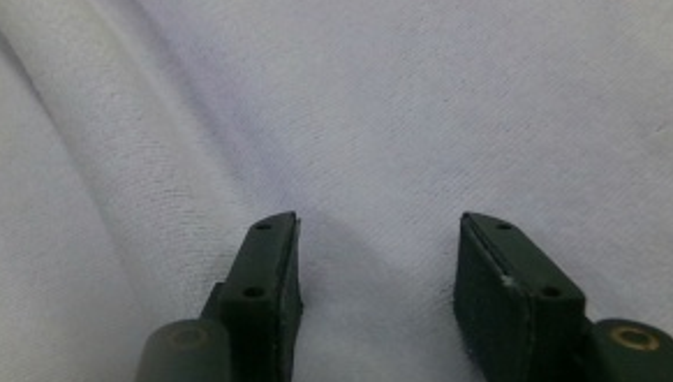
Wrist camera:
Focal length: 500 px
the spot at (276, 230) depth estimate - 10 centimetres.
far object the spot at (35, 373) vs the towel at pixel (540, 86) - The towel at pixel (540, 86).
the spot at (466, 42) depth value - 16 centimetres.
the spot at (482, 251) depth (from camera) - 9 centimetres.
the spot at (128, 172) camera range - 11 centimetres.
the spot at (503, 195) camera depth - 13 centimetres.
the spot at (206, 144) depth from viewpoint - 13 centimetres.
